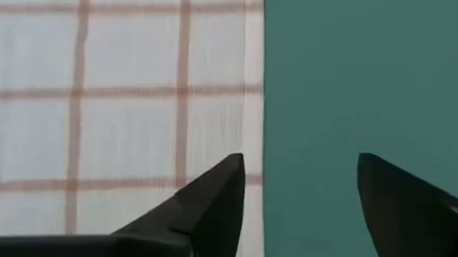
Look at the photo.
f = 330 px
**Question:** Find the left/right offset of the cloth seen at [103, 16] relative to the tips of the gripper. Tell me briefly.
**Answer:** From here, 0.120 m left.

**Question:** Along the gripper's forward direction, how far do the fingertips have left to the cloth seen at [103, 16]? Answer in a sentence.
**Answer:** That'd be 0.125 m.

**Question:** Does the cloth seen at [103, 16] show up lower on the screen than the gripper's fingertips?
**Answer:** No.

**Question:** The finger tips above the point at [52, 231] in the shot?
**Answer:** Yes.

